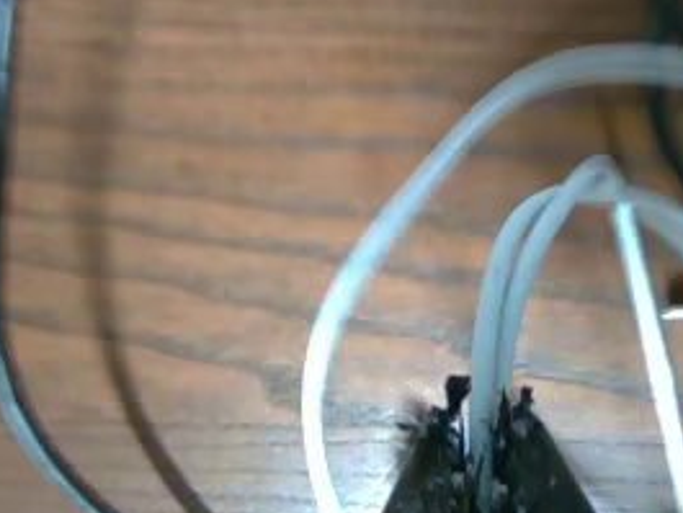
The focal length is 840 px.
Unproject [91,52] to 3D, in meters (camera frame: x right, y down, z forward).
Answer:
(-0.059, -0.049, 0.209)

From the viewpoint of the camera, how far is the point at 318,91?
193 millimetres

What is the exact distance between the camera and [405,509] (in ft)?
0.270

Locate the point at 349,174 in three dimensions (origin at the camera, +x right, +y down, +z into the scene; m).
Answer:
(0.002, -0.019, 0.191)

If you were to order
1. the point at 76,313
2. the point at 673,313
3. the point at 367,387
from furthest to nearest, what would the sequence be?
the point at 76,313
the point at 367,387
the point at 673,313

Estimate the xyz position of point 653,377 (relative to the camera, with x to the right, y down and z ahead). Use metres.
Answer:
(0.067, 0.026, 0.173)

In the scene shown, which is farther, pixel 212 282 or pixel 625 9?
pixel 212 282

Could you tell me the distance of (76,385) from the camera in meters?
0.212

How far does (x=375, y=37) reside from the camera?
188 mm

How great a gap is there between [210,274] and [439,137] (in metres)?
0.062

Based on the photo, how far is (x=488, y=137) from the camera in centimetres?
18.2

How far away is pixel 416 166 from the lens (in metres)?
0.187

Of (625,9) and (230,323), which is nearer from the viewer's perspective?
(625,9)

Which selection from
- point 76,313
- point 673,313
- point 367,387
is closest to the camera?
point 673,313

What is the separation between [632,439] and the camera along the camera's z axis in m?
0.175

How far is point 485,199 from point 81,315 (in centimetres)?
10.1

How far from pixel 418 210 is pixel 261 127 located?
4.2cm

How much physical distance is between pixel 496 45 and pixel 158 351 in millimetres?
106

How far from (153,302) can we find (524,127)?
0.315 feet

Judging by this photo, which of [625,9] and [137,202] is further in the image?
[137,202]

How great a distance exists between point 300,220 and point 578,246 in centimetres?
6.3

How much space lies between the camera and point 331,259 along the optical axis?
193 mm

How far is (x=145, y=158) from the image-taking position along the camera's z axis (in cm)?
20.6
